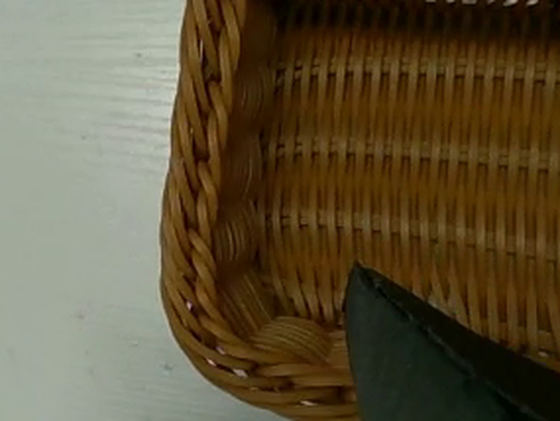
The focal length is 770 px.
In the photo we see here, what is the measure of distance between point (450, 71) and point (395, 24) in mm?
24

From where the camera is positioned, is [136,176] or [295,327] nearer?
[295,327]

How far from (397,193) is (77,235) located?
11.9 centimetres

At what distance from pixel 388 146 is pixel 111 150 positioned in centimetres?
10.1

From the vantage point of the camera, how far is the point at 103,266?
0.28m

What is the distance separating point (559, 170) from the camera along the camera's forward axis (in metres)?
0.25

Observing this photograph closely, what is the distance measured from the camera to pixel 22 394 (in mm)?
289

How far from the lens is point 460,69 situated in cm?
26.0

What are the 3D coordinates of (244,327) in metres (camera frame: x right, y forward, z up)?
(-0.011, 0.225, -0.034)

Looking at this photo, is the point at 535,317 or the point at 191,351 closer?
the point at 191,351

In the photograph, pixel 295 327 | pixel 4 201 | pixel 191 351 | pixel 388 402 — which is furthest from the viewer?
pixel 4 201

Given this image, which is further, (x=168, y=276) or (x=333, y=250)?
(x=333, y=250)

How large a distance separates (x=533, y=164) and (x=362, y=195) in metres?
0.05

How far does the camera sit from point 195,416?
0.28 meters

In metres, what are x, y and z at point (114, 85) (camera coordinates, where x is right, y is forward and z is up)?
(-0.063, 0.286, 0.047)

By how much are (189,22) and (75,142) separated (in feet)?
0.30

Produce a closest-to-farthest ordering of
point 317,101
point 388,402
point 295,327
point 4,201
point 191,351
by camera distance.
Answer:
point 388,402, point 191,351, point 295,327, point 317,101, point 4,201

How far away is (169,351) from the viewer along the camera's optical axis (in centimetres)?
27.9

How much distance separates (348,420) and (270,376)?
0.02 metres

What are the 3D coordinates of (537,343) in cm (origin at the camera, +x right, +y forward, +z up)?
(7.9, 25.2, -4.1)

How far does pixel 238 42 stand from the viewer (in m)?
0.22

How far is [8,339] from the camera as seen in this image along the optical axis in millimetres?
291

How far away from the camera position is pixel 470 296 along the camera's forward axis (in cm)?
25.7
